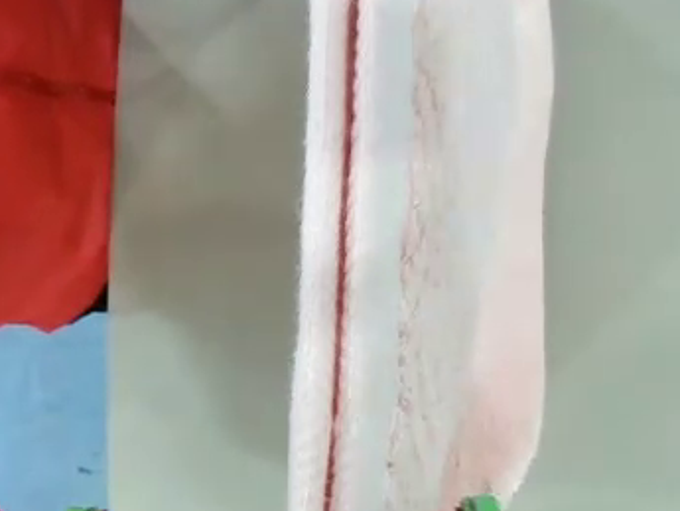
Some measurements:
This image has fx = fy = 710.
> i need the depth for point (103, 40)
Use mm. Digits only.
605
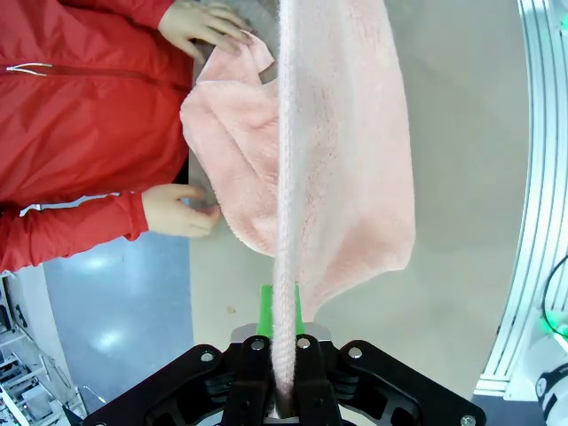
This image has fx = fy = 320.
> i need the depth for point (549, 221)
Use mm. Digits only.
489
